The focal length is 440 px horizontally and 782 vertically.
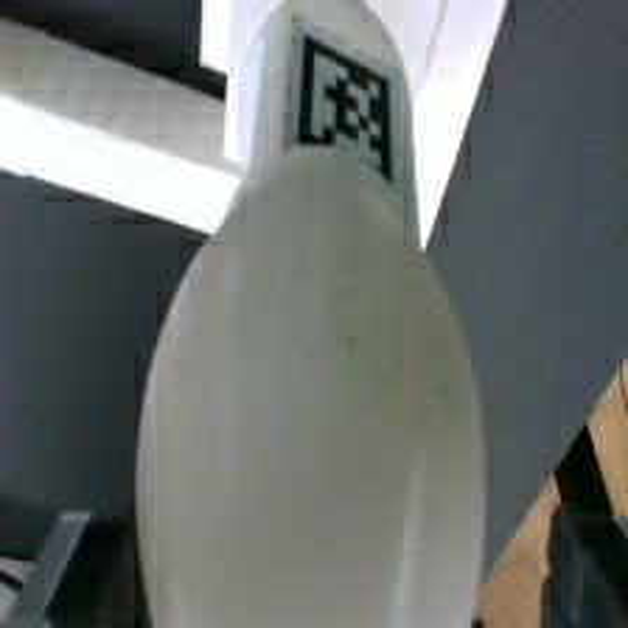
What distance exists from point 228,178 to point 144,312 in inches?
4.08

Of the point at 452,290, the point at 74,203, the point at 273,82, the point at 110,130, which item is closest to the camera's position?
the point at 273,82

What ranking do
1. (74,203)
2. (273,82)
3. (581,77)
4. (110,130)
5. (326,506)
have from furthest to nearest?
(74,203) > (581,77) > (110,130) > (273,82) > (326,506)

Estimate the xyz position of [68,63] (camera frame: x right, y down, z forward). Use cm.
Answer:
(-10.5, -5.8, 18.7)

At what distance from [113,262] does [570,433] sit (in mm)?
306

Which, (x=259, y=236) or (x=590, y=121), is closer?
(x=259, y=236)

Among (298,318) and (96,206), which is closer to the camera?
(298,318)

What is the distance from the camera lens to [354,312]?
0.068 m

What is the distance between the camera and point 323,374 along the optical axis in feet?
0.214

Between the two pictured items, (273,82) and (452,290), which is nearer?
(273,82)

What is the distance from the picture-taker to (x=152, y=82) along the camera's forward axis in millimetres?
195

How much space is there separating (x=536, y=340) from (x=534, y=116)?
0.096 metres

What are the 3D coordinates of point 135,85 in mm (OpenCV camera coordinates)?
(-79, -54, 191)

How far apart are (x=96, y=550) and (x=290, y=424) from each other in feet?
0.119

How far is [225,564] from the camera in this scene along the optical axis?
0.203 feet

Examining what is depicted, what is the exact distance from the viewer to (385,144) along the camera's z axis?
0.316ft

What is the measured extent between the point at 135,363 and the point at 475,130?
0.210m

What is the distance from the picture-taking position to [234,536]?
0.062m

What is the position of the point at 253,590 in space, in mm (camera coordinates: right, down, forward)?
(-9, 22, 61)

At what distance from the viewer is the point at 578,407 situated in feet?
0.995

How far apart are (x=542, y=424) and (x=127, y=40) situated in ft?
0.947

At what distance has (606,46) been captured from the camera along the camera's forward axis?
19.5 centimetres

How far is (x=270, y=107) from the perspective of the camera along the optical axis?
3.60 inches
